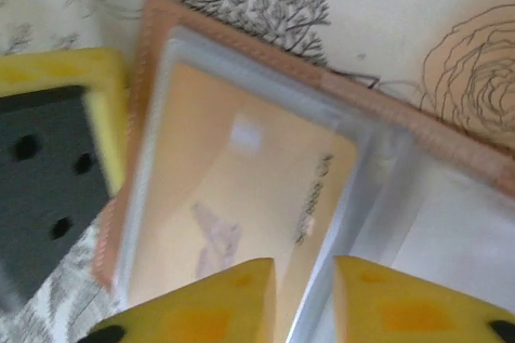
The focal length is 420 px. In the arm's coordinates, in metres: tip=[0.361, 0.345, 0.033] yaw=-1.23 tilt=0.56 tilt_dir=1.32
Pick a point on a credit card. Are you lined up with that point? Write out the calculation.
Credit card: pixel (232, 182)
Where the gripper would land: (335, 246)
Gap right in the image ≈ -0.033 m
Gap up in the image ≈ 0.013 m
Image right, in the arm's axes = (cos(yaw), sin(yaw)) = (cos(-1.23), sin(-1.23)) = (0.334, -0.942)
Image up, in the arm's axes = (-sin(yaw), cos(yaw)) = (0.942, 0.334)
Move = gap right × image right + gap up × image up = -0.033 × (0.334, -0.942) + 0.013 × (0.942, 0.334) = (0.001, 0.035) m
New position = tip + move = (0.361, 0.345) + (0.001, 0.035) = (0.362, 0.380) m
Length of the move = √(0.001² + 0.035²) = 0.035 m
Lined up (within 0.02 m)? 0.035 ≥ 0.02, so no
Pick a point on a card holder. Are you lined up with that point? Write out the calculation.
Card holder: pixel (425, 132)
Where the gripper would land: (335, 246)
Gap right in the image ≈ 0.022 m
Gap up in the image ≈ 0.032 m
Image right, in the arm's axes = (cos(yaw), sin(yaw)) = (cos(-1.23), sin(-1.23)) = (0.334, -0.942)
Image up, in the arm's axes = (-sin(yaw), cos(yaw)) = (0.942, 0.334)
Move = gap right × image right + gap up × image up = 0.022 × (0.334, -0.942) + 0.032 × (0.942, 0.334) = (0.037, -0.010) m
New position = tip + move = (0.361, 0.345) + (0.037, -0.010) = (0.398, 0.335) m
Length of the move = √(0.037² + (-0.010)²) = 0.038 m
Lined up (within 0.02 m)? 0.038 ≥ 0.02, so no
